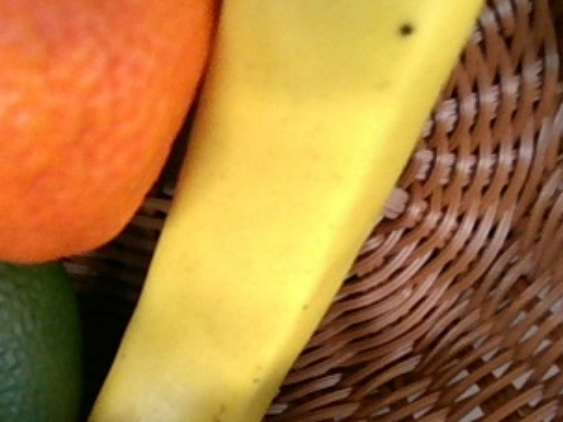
**Question:** Is the distance from the camera to the spot at column 502, row 101 smaller than the distance from the camera to the banana near column 272, row 266?
**Answer:** No

**Question:** Find how much deeper the spot at column 428, row 149 is than the spot at column 88, row 138 in this image. Round it.
**Answer:** Approximately 7 centimetres

**Question:** How far back from the lens is the spot at column 370, row 125? Round it.
**Answer:** Approximately 12 centimetres

